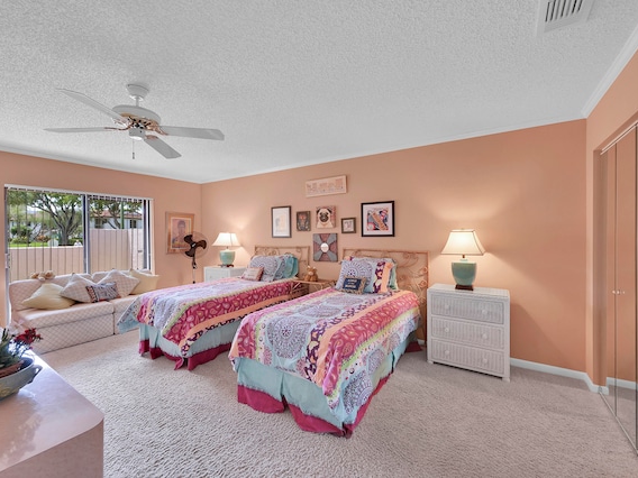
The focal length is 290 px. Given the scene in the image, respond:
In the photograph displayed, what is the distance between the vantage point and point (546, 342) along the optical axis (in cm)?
310

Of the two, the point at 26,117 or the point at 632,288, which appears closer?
the point at 632,288

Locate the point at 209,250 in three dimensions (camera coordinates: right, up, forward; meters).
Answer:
(-2.36, -0.25, 6.11)

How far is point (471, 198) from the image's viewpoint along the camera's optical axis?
3.45 meters

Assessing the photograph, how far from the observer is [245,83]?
226 centimetres

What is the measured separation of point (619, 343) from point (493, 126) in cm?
228

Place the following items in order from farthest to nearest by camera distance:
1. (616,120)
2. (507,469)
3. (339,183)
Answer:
(339,183), (616,120), (507,469)

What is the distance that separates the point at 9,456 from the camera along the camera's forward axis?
819 mm

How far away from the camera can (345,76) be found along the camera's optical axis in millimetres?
2208

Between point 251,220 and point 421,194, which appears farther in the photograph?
point 251,220

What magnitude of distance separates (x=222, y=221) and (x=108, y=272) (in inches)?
84.5

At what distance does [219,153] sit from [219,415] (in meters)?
3.32

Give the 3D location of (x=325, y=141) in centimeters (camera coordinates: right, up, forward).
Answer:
(7, 126, 374)

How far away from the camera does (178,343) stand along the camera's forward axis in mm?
2976

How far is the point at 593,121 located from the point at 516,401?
8.52 ft

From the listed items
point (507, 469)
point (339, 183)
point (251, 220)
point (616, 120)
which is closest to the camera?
point (507, 469)

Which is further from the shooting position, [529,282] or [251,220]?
[251,220]

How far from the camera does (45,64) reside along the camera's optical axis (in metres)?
1.94

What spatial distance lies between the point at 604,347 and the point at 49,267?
6.82 meters

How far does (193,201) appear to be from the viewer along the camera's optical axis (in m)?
6.15

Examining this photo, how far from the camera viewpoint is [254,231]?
5.43m

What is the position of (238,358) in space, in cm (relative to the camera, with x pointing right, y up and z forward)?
(-71, -105, 251)

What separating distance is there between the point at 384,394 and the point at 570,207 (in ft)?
8.55
